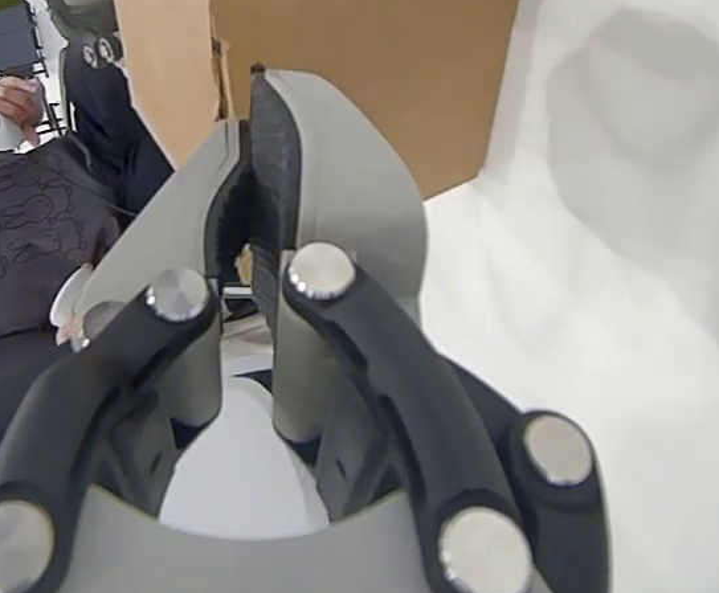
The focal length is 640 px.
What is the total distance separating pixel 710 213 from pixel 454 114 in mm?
64

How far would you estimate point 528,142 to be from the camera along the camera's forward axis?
0.17 metres

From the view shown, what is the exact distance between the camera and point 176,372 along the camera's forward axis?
8.4cm

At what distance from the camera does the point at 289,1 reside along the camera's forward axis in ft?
0.39

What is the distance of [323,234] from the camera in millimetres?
94

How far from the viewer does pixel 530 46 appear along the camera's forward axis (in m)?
0.15

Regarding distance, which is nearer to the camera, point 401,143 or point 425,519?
point 425,519

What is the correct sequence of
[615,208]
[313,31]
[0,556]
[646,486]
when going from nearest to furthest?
[0,556] < [313,31] < [615,208] < [646,486]

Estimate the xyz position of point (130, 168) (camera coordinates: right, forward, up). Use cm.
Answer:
(-30.7, 79.9, 16.3)

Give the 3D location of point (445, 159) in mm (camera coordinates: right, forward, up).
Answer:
(24, 180, 39)

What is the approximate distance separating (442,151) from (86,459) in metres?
0.13

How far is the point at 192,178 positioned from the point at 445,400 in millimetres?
57

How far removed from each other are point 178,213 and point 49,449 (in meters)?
0.04

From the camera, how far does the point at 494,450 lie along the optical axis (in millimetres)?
80

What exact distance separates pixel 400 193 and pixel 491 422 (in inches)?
1.34

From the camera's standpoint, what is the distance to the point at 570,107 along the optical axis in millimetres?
152

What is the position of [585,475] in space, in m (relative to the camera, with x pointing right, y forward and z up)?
(0.024, 0.077, -0.018)

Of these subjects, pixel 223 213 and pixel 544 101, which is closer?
pixel 223 213

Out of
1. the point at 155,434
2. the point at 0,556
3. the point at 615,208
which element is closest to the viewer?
the point at 0,556

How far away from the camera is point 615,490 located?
0.706 ft

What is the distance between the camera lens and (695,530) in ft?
0.62

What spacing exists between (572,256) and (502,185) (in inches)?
1.11
